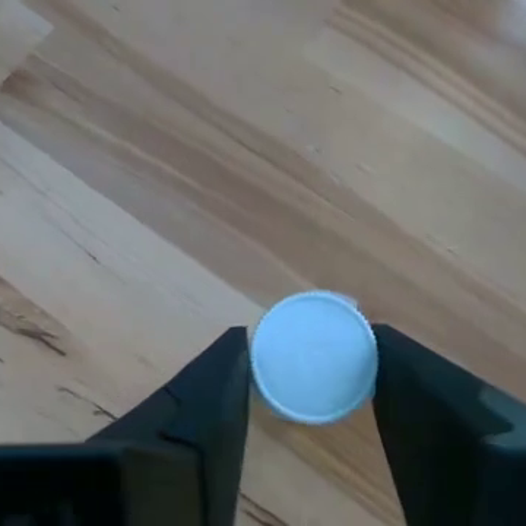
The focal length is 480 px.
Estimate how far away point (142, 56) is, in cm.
18.4
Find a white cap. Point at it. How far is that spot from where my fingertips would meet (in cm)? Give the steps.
Where the fingertips would meet: at (316, 345), depth: about 10.9 cm
White cap: at (313, 344), depth: about 9.4 cm
Forward = object depth - fingertip depth = 9.4 - 10.9 = -1.5 cm
Right of the fingertips: about -0.2 cm
Down from the fingertips: about -0.3 cm
Distance = sqrt(forward^2 + right^2 + down^2) = sqrt((-1.5)^2 + (-0.2)^2 + (-0.3)^2) = 1.5 cm
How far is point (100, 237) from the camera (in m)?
0.17
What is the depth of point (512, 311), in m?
0.16
